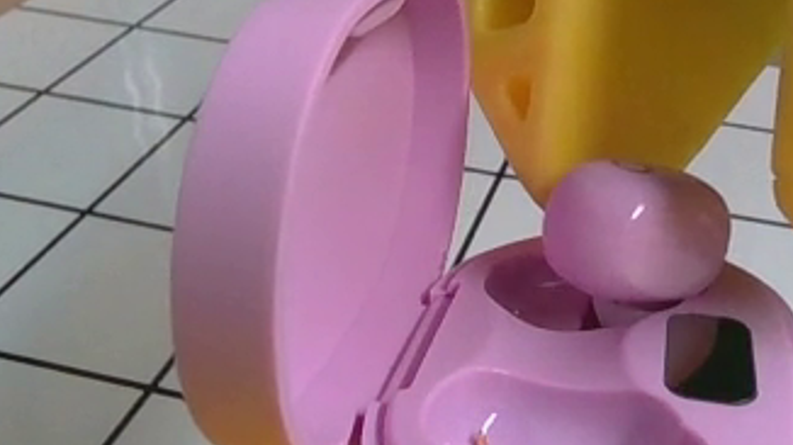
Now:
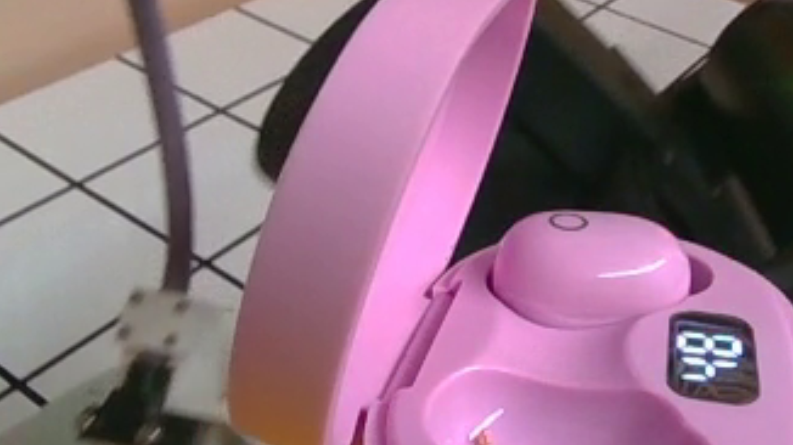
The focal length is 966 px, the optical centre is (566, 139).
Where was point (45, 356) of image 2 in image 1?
out of view
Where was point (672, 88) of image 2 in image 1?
moved
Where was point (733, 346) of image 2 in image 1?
moved
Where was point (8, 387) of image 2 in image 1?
out of view
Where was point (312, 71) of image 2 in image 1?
moved
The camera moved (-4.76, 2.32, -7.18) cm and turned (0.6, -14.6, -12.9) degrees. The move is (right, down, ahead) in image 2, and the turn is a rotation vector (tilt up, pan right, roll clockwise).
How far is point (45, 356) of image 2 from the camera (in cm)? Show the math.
Match in image 1: out of view, so can't triangulate
Depth ≈ 41.9 cm
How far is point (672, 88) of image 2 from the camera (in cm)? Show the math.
Match in image 1: it moved, so can't triangulate
Depth ≈ 26.3 cm
